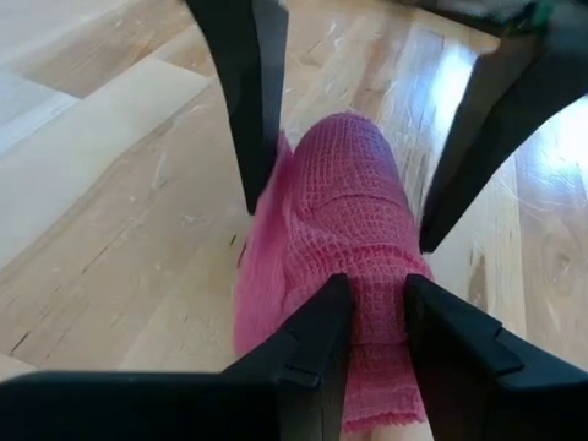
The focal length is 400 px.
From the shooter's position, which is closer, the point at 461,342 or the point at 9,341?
the point at 461,342

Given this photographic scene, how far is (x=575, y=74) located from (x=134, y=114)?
0.18 metres

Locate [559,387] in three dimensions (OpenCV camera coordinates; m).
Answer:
(0.027, 0.017, 0.038)

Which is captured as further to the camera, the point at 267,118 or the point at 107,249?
the point at 107,249

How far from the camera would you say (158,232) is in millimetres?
160

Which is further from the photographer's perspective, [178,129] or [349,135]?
[178,129]

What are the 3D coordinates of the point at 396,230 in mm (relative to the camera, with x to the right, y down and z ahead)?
(33, 3, 126)

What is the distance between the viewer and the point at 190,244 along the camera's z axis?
0.522ft

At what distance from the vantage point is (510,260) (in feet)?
0.59

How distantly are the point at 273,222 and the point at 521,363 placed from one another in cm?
9.7

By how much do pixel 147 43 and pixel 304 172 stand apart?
0.15 meters

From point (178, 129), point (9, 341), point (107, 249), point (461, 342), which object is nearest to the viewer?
point (461, 342)

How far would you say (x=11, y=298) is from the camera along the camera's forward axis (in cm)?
13.5

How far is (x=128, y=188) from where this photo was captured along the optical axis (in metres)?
0.17

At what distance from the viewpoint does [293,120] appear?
0.22 m

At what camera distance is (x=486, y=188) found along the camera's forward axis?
0.21 metres

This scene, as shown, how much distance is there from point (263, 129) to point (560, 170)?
0.21 meters

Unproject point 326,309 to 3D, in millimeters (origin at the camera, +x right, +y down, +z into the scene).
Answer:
(7, 18, 81)

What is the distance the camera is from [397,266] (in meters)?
0.11

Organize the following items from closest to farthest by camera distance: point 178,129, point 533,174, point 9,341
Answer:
point 9,341 → point 178,129 → point 533,174

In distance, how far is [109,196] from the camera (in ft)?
0.55

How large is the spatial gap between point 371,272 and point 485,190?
0.449ft

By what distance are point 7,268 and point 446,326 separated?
143 mm
